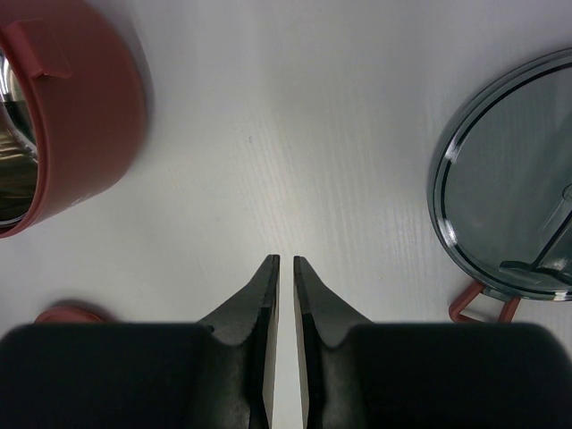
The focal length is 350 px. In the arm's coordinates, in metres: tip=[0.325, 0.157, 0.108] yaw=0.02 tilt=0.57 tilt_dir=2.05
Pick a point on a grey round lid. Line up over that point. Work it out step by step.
Grey round lid: pixel (501, 183)
Spot straight below the gripper: (326, 196)
Error right in the image ~ 0.102 m
Error up in the image ~ 0.018 m
Image right, in the arm's axes = (cos(yaw), sin(yaw)) = (cos(0.02), sin(0.02)) = (1.000, 0.020)
Image up, in the arm's axes = (-sin(yaw), cos(yaw)) = (-0.020, 1.000)
Move = error right * image right + error up * image up = 0.102 * (1.000, 0.020) + 0.018 * (-0.020, 1.000) = (0.102, 0.020) m
Goal = tip + move = (0.325, 0.157) + (0.102, 0.020) = (0.427, 0.177) m
Length of the move = sqrt(0.102**2 + 0.020**2) = 0.104 m
Lined up already (within 0.02 m)? 0.104 >= 0.02, so no
